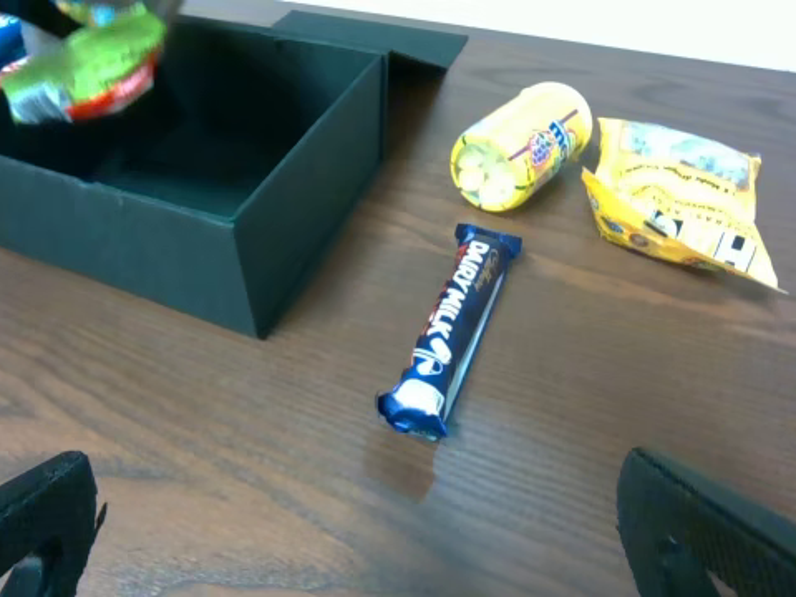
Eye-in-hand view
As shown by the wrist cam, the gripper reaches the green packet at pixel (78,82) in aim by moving up.
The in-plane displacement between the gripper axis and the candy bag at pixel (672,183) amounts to 18.3 cm right and 0.4 cm up.
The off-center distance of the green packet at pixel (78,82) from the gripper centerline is 13.1 cm left.
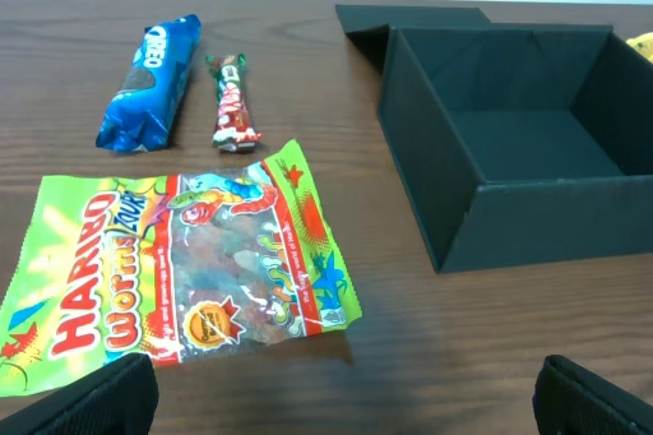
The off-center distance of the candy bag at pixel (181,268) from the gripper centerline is 8.9 cm left.
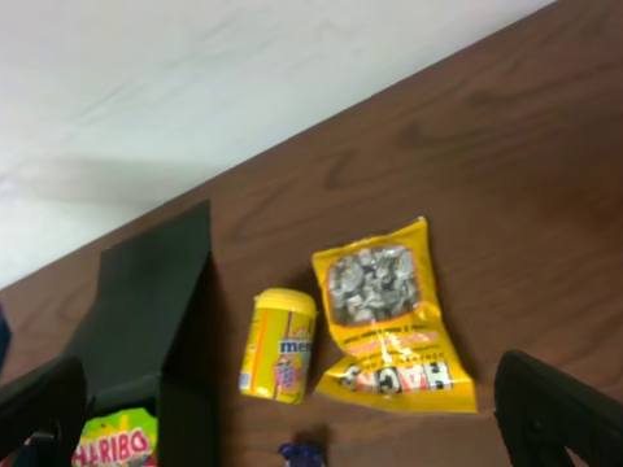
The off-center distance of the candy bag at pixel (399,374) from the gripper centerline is 8.6 cm right.
